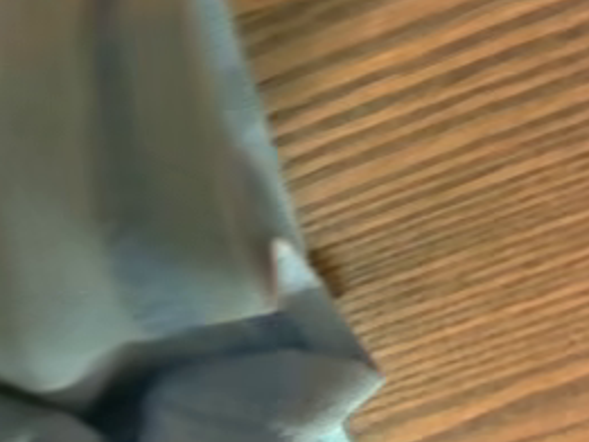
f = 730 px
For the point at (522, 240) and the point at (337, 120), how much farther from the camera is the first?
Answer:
0.9 in.
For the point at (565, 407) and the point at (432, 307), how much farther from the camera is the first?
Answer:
1.0 in.
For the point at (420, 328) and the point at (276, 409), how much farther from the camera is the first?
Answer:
1.2 in.
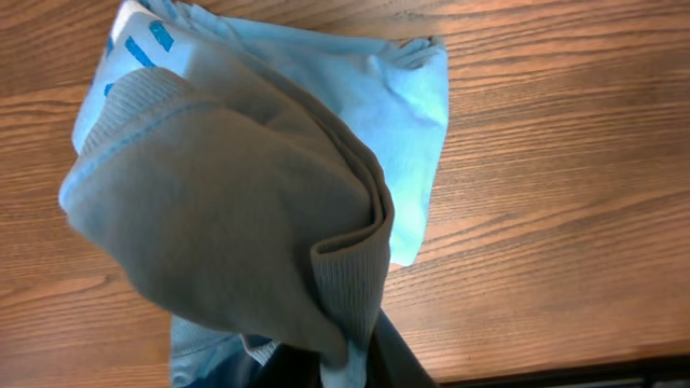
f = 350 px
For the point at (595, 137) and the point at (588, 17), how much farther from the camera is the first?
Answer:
1.4 in.
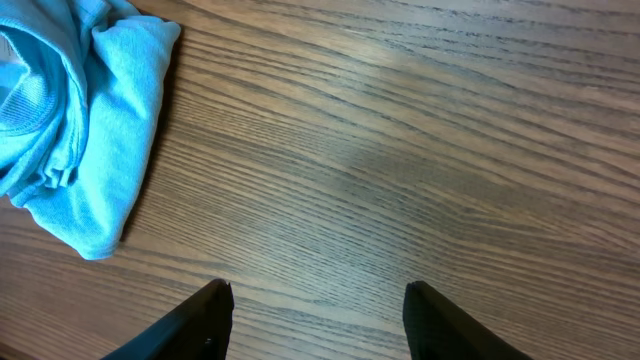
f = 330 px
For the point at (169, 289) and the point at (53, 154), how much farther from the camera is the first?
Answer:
1.9 in.
